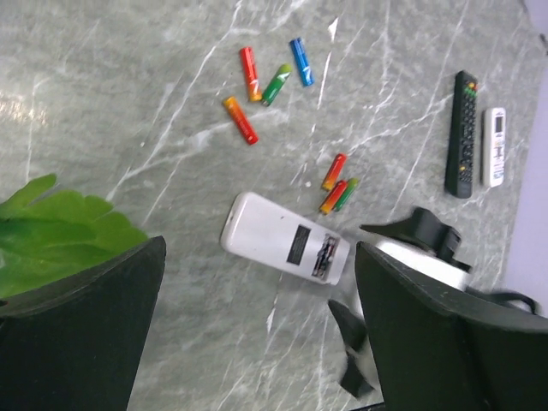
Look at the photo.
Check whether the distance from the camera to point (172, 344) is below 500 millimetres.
yes
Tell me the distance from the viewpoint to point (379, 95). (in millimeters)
395 millimetres
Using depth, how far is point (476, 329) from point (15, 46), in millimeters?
259 millimetres
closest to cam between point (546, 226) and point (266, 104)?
point (266, 104)
